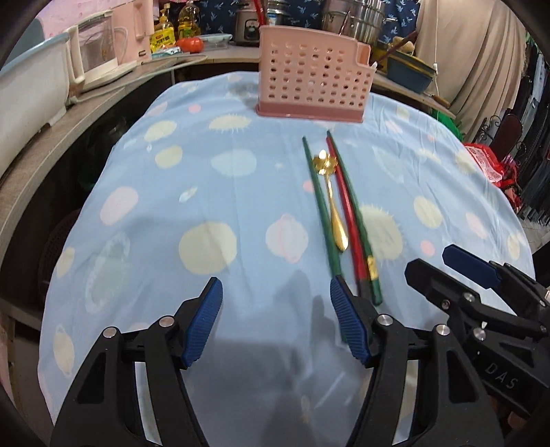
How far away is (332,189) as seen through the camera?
0.685 ft

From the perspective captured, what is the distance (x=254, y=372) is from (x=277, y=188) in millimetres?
158

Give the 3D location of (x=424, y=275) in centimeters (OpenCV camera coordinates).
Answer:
(8.7, 3.1, 9.9)

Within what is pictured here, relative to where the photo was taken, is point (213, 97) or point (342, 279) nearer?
point (342, 279)

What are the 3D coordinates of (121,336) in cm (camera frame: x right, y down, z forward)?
(-6.4, 4.7, 6.0)

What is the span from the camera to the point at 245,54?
546mm

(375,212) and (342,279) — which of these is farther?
(375,212)

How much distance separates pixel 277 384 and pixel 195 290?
85mm

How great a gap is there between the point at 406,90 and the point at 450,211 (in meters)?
0.67

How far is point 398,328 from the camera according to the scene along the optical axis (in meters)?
0.07

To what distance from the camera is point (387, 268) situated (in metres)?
0.16

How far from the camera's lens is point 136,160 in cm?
21.5

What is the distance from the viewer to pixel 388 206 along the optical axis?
204 mm

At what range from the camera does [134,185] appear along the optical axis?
18.9 cm

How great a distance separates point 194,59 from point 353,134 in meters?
0.59

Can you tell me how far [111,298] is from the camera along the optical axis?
0.384ft

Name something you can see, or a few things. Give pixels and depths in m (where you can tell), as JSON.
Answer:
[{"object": "blue spotted cloth", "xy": [165, 213], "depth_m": 0.170}, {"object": "red chopstick", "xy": [346, 206], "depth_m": 0.192}, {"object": "pink perforated utensil holder", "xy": [309, 75], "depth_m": 0.248}, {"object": "white tub", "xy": [31, 92]}]

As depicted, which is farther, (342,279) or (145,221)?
(145,221)
